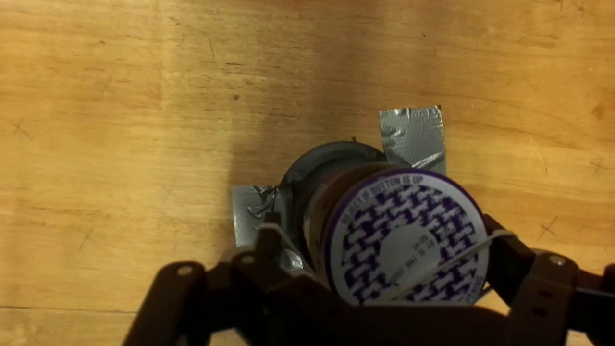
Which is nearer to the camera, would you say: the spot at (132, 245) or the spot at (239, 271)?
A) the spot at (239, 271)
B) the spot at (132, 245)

A

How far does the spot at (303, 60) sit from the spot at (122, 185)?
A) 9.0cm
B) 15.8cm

B

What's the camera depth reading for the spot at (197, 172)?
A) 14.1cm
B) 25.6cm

B

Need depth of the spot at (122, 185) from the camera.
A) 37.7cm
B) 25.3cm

B

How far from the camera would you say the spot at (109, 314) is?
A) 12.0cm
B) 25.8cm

B

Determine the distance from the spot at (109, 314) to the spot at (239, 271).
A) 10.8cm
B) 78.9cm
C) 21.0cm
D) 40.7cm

C

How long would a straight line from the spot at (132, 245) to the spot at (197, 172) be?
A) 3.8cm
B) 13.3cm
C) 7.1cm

C

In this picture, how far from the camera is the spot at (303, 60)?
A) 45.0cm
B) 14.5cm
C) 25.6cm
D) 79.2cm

C

